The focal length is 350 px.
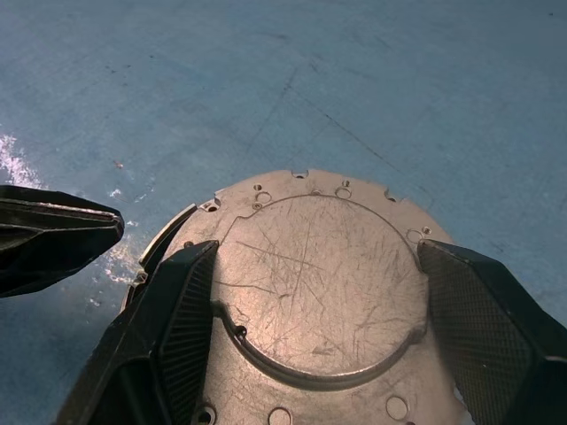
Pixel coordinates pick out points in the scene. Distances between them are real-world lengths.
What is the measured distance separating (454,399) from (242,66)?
0.744 feet

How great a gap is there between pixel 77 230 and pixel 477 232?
169 millimetres

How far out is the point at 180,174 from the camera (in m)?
0.19

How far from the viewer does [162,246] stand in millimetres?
116

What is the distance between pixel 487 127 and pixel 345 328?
18.3 cm

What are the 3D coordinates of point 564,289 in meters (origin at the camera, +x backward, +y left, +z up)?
(-0.151, -0.125, -0.034)

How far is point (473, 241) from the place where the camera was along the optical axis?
16.6cm

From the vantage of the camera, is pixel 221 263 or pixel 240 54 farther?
pixel 240 54

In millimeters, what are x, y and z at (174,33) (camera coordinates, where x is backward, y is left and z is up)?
(-267, 80, 138)

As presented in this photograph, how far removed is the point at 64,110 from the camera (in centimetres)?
22.0

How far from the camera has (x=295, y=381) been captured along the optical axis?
0.265 ft

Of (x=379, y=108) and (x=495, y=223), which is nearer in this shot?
(x=495, y=223)

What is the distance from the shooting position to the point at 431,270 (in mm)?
93

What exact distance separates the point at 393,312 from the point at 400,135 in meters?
0.14

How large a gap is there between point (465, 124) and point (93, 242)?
8.28 inches

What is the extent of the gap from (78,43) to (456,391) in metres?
0.32

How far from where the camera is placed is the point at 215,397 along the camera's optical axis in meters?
0.08

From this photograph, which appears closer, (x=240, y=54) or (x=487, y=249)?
(x=487, y=249)

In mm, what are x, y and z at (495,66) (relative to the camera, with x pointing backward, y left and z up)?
(-238, -150, 101)

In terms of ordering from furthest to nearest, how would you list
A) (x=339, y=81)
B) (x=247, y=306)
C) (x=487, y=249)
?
(x=339, y=81), (x=487, y=249), (x=247, y=306)

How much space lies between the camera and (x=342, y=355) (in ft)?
0.28

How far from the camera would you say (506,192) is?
18.3 centimetres

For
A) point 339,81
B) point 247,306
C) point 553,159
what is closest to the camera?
point 247,306
